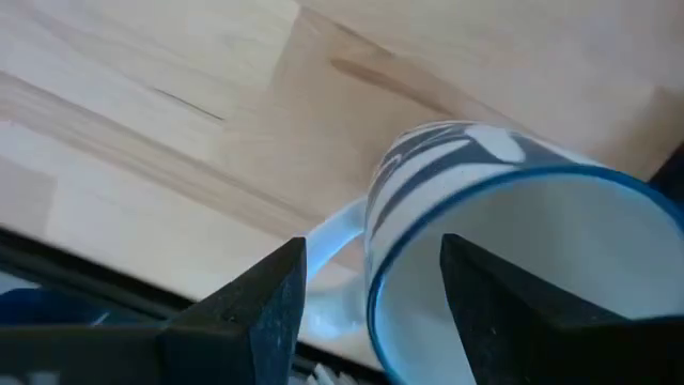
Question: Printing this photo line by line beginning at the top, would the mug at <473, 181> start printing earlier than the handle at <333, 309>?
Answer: Yes.

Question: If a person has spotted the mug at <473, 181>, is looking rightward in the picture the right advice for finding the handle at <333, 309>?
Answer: No.

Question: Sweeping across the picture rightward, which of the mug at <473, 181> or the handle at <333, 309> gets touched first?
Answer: The handle.

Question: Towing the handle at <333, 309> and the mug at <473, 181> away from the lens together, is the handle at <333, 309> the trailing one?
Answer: No.

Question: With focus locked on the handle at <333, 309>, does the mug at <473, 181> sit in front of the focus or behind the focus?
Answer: In front of the focus.

